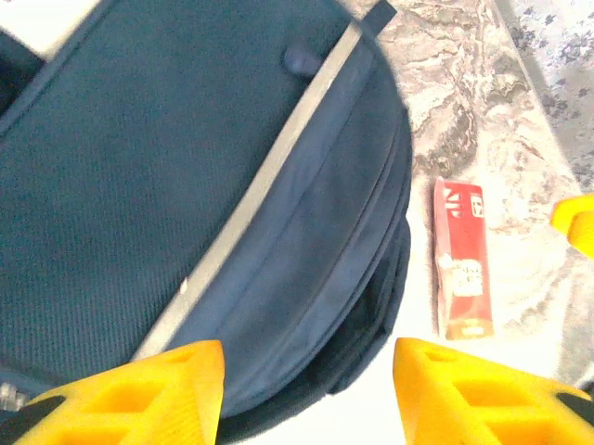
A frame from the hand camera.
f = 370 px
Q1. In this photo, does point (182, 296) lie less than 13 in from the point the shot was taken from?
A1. Yes.

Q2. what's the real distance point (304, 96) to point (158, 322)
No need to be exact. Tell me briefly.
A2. roughly 5 in

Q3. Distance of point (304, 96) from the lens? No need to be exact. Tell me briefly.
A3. Estimated at 8 in.

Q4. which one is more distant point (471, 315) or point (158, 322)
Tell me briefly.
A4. It's point (471, 315).

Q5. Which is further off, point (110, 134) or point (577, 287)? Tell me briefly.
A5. It would be point (577, 287).

